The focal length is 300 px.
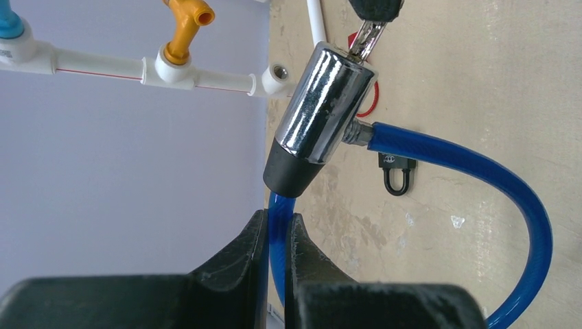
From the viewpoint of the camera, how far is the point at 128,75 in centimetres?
35.3

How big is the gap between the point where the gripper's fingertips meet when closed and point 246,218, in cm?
70.0

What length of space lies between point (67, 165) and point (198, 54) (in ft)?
1.229

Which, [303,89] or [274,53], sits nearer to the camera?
[303,89]

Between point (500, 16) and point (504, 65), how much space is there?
56 mm

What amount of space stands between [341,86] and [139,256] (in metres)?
0.739

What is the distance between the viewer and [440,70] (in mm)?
380

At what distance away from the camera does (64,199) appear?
0.599 m

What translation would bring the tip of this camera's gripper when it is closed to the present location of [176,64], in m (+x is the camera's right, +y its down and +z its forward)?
(-0.134, -0.147, 0.201)

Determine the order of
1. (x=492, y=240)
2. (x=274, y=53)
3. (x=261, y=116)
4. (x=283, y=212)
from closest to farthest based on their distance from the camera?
(x=283, y=212)
(x=492, y=240)
(x=274, y=53)
(x=261, y=116)

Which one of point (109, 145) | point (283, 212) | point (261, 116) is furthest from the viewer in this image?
point (261, 116)

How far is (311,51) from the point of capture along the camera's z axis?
615 millimetres

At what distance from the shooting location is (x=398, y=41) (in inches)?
17.11

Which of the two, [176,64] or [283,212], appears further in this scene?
[176,64]

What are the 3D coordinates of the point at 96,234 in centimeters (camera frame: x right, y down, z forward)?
(-43.3, 14.7, 63.5)

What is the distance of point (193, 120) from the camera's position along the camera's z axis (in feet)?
2.375

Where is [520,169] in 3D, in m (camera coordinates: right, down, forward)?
(0.238, 0.003, 0.308)

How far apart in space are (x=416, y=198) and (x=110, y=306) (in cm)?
42.8

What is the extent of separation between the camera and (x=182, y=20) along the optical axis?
29.8 cm

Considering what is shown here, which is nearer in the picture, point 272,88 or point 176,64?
point 176,64

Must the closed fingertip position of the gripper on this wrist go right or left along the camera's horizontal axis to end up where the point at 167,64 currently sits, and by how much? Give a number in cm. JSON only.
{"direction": "left", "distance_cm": 14.4}

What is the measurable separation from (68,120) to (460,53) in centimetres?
70.3

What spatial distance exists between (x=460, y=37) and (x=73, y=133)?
0.705 meters

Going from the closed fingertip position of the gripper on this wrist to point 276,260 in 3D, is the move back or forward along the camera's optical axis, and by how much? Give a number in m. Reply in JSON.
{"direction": "back", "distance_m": 0.020}

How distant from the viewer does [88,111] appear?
60.7cm

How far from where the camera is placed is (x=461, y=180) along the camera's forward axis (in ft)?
1.183

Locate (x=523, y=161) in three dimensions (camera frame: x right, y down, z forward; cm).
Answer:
(23.9, -0.6, 30.7)
